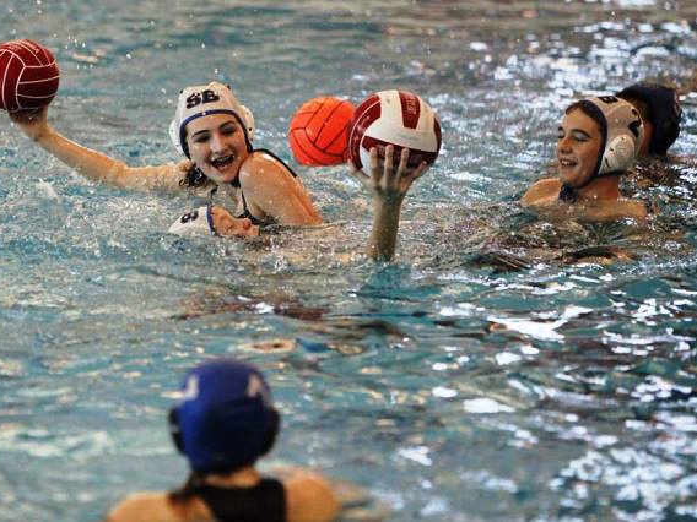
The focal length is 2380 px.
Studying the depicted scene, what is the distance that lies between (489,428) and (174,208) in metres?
5.14

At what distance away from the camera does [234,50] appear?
2147 centimetres

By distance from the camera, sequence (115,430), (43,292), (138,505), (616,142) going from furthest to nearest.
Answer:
(616,142) > (43,292) > (115,430) > (138,505)

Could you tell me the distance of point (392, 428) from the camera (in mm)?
7367

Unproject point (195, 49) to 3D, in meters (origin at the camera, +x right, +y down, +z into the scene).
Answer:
(-1.38, -1.91, 21.49)

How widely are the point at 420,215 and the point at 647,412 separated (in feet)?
15.7

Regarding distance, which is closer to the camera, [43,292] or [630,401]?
[630,401]

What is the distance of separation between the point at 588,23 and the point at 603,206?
12.8 meters

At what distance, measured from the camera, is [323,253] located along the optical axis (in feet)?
34.6

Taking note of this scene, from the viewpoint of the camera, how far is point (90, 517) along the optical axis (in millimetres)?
6211

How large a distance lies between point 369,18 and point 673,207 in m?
12.5

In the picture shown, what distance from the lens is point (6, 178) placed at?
532 inches

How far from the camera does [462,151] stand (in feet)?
50.4

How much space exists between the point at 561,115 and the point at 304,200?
6.80 m

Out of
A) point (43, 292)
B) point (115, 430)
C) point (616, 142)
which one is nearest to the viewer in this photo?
point (115, 430)

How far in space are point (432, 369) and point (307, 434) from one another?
1.11 m

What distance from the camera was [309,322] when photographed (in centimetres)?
910

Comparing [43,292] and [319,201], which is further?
[319,201]

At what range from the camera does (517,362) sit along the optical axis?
8.40 m

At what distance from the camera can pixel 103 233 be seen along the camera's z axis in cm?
1141

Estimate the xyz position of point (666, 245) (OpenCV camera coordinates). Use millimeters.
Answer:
(1502, -72, 11195)

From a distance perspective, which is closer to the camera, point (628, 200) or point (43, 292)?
point (43, 292)

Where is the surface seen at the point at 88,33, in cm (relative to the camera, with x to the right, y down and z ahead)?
(-246, -216, 2256)
